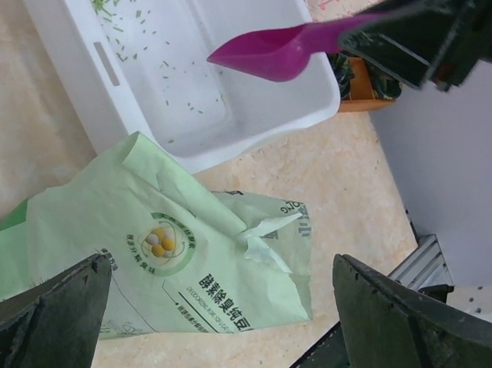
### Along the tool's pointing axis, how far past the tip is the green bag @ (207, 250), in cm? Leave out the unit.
7.3

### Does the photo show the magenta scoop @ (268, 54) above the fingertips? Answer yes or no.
yes

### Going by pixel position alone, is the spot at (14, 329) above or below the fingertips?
below

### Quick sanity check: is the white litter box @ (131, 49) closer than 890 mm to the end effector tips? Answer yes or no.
yes

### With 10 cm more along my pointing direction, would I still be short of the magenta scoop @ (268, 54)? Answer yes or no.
yes

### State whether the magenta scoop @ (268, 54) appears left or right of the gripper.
right

